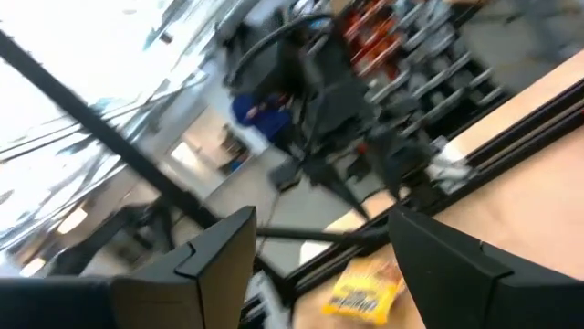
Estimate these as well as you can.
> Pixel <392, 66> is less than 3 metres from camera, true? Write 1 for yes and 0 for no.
1
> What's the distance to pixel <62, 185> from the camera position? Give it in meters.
4.22 metres
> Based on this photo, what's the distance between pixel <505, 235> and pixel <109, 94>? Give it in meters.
4.76 metres
